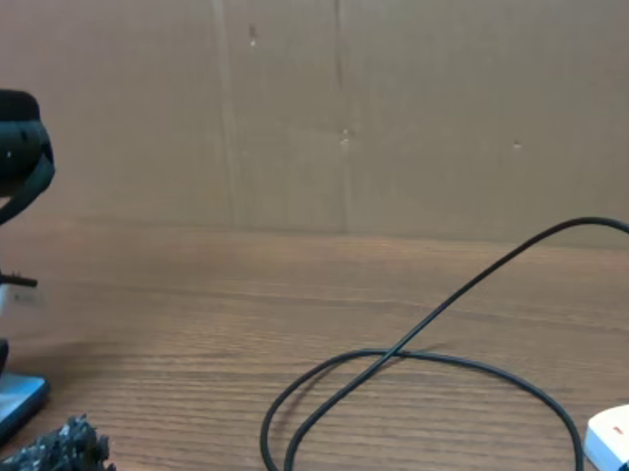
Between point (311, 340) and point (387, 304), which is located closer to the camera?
point (311, 340)

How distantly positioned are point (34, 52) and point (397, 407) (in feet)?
2.043

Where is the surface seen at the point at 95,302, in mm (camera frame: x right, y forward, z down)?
(-210, 548, 66)

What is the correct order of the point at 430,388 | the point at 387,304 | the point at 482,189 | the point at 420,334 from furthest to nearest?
the point at 482,189, the point at 387,304, the point at 420,334, the point at 430,388

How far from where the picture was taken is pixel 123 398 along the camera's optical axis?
1.338 feet

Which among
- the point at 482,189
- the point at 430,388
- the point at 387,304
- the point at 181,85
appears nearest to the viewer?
the point at 430,388

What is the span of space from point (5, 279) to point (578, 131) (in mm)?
521

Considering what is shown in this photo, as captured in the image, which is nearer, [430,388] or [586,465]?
[586,465]

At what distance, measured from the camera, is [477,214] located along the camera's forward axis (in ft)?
1.970

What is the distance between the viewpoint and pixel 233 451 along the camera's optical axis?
34.7 centimetres

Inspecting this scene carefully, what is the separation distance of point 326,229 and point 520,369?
0.328 m

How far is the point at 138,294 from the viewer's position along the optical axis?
556mm

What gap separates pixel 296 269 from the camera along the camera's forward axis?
0.580m

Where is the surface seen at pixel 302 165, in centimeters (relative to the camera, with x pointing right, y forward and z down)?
(-1.1, 64.8, -8.3)

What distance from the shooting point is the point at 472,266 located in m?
0.556

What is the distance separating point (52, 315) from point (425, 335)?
34.8 cm

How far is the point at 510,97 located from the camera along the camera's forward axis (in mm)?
545

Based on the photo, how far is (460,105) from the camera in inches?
22.25

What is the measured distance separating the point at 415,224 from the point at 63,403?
39.8 centimetres

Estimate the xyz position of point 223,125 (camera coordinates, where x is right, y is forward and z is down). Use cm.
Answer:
(-10.5, 66.1, -13.0)

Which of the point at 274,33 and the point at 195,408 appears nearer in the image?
the point at 195,408

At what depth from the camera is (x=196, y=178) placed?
699mm

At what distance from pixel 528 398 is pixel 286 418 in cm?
17.1
